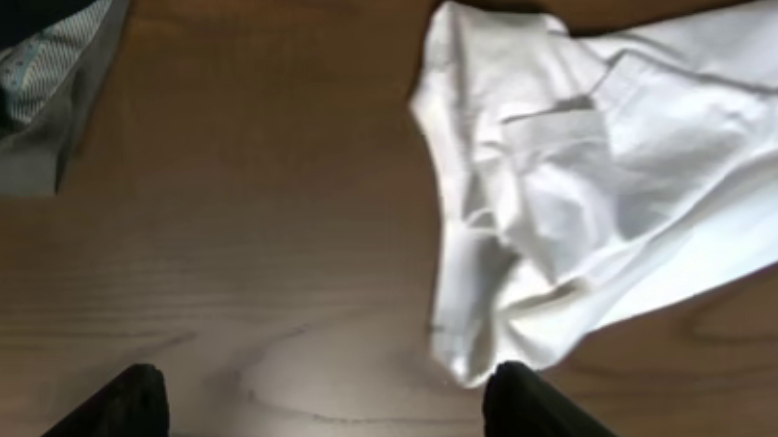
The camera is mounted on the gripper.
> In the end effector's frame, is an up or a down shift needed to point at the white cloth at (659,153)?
down
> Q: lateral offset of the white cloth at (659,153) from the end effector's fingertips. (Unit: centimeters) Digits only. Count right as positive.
+20.6
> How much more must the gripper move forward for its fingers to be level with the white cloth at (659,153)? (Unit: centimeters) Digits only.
28.4
